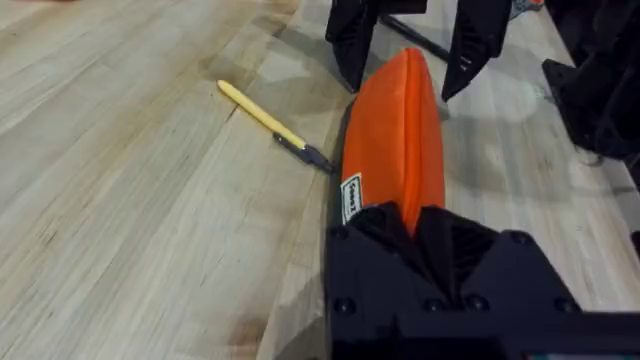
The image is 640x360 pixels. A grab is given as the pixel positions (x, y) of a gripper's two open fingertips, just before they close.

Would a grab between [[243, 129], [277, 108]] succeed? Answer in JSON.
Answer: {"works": true}

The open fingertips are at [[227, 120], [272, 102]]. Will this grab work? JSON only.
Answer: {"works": true}

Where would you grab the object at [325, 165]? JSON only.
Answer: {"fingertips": [[255, 137], [292, 122]]}

